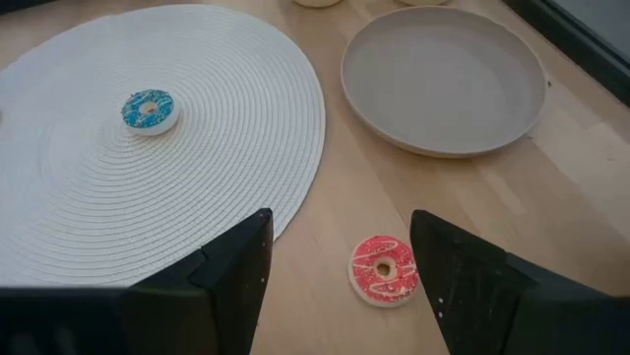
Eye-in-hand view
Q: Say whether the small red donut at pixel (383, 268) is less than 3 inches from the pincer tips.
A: no
